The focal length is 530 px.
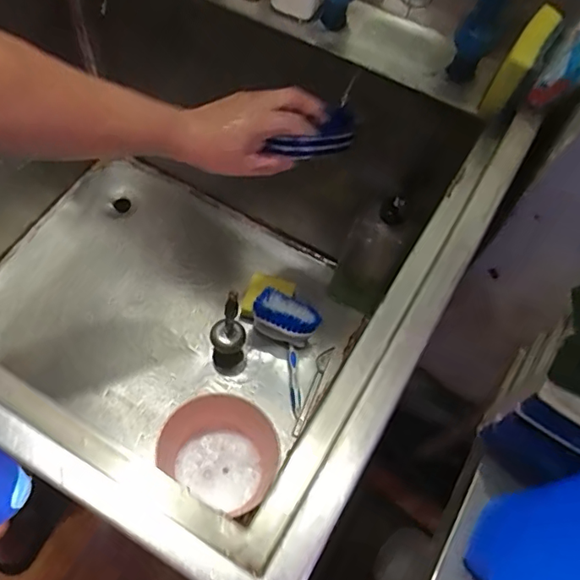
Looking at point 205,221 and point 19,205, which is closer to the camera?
point 19,205

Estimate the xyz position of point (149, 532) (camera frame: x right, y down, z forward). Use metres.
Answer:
(-0.103, 0.177, 0.361)

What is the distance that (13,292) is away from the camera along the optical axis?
92.6 cm

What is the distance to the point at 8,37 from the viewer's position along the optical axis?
1.437 feet

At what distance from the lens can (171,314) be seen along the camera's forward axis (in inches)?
36.24

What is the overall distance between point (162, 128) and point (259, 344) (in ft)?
1.604

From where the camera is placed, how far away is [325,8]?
68.4 cm

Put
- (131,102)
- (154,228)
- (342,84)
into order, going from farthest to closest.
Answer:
(154,228) > (342,84) > (131,102)

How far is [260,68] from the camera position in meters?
0.729

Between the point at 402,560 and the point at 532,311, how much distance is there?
0.675 m

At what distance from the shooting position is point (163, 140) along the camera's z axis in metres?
0.505

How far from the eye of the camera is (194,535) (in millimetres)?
363

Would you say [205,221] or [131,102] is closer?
[131,102]

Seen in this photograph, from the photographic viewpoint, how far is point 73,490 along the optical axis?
0.366 metres

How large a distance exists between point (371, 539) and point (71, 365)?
876mm

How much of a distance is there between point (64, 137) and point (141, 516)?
335 millimetres

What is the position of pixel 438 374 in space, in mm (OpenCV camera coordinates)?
(252, 150, 934)

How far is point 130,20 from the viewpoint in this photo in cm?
80.2

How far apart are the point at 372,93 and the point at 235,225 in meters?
0.396

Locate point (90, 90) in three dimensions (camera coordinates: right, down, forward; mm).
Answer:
(-181, -178, 477)

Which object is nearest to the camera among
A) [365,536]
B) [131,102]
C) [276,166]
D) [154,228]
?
[131,102]

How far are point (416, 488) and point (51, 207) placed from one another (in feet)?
3.092

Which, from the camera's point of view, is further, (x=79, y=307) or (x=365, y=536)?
(x=365, y=536)
